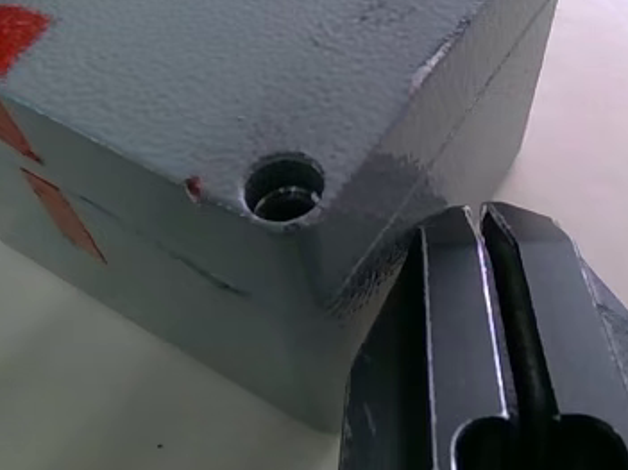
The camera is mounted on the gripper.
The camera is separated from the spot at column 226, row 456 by 11cm.
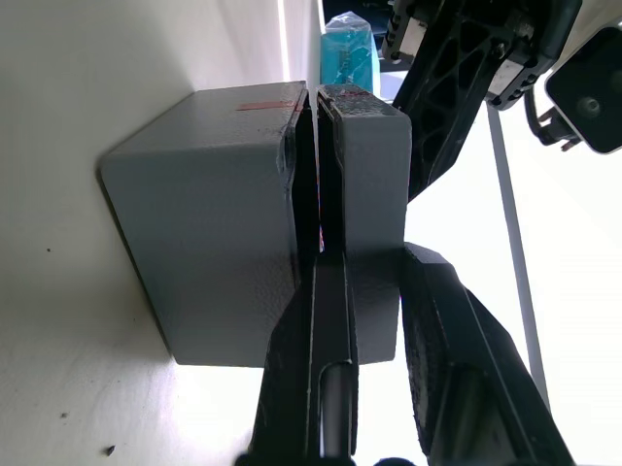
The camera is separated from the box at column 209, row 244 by 9cm.
